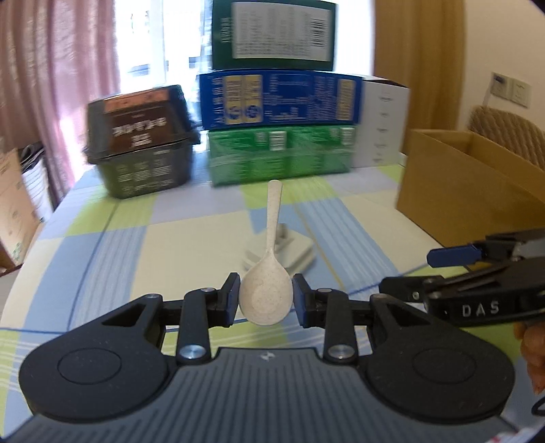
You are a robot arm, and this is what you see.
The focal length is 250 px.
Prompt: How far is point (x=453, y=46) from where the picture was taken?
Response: 56.0 cm from the camera.

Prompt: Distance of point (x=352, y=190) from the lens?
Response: Point (x=352, y=190) sits about 40.8 cm away.

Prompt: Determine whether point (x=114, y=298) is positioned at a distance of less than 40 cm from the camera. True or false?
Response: True.

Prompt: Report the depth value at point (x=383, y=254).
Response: 27.8 cm.

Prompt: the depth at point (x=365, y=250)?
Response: About 28.5 cm.

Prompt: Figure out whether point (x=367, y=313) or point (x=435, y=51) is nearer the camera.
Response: That's point (x=367, y=313).

